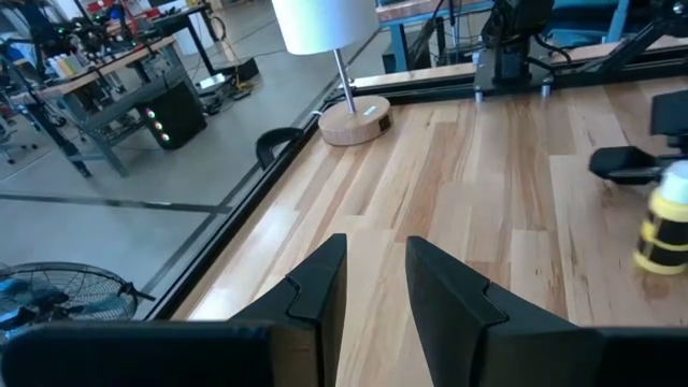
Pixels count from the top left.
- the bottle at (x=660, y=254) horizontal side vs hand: Right
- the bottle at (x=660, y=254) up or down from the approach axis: Down
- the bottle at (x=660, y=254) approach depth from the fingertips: 16 cm
